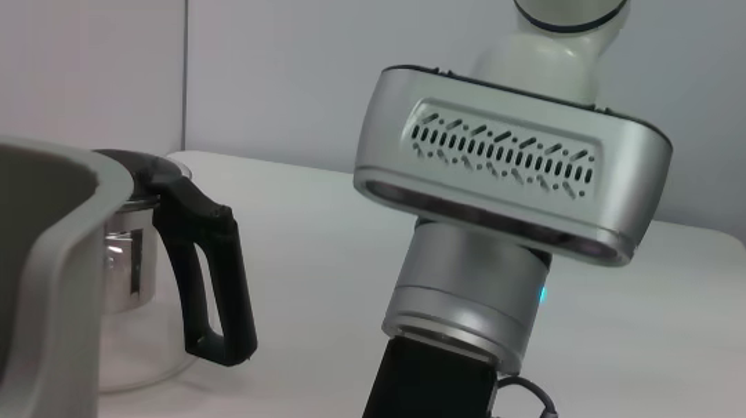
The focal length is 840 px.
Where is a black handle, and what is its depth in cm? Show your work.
Position in the image: (188, 220)
Opposite edges: (183, 176), (231, 365)
Size in the image = sqrt((231 - 183)**2 + (365 - 176)**2) = 195 px
Physical size ~ 10.9 cm
Distance from the camera = focal length * physical size / size in the image = 840 * 10.9 / 195 = 47.0 cm
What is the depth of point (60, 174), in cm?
27.5
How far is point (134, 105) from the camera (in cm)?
77.7
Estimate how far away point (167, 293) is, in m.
0.58
